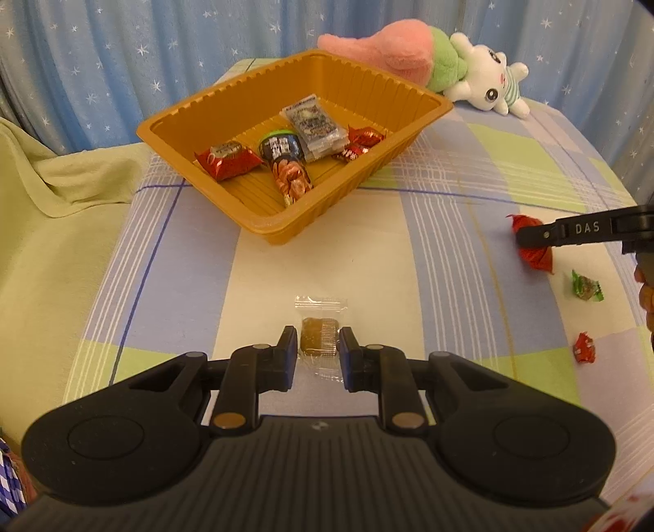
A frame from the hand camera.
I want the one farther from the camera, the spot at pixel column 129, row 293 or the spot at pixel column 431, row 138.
spot at pixel column 431, row 138

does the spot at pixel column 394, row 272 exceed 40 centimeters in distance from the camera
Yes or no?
no

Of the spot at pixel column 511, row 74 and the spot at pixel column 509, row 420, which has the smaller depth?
spot at pixel column 509, row 420

